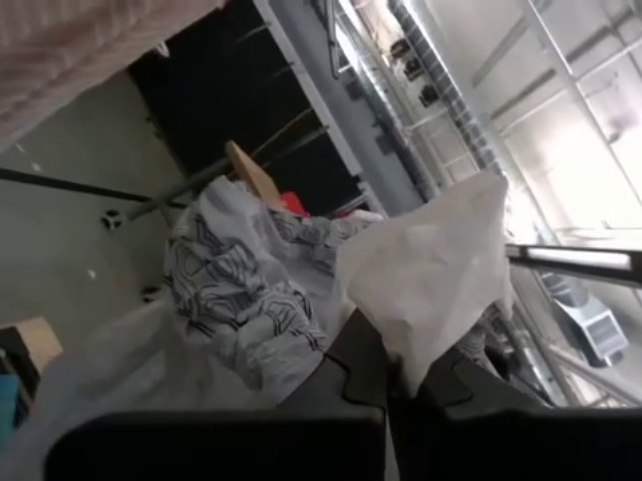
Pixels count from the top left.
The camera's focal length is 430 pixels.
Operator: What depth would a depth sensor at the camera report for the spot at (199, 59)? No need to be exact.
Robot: 4.9 m
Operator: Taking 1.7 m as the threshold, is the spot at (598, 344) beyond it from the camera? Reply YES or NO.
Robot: YES
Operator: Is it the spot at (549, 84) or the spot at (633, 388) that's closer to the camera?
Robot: the spot at (549, 84)
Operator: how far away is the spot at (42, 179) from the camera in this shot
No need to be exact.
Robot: 2.5 m
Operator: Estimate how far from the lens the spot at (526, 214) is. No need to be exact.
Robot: 3.9 m
